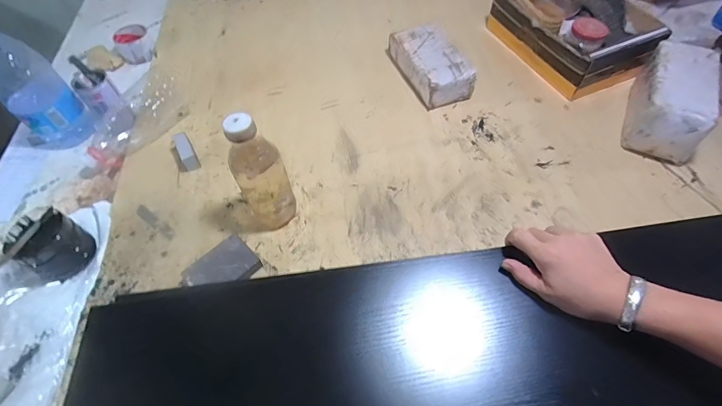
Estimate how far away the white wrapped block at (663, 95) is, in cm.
71.8
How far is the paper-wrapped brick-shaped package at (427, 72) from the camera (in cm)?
82.5
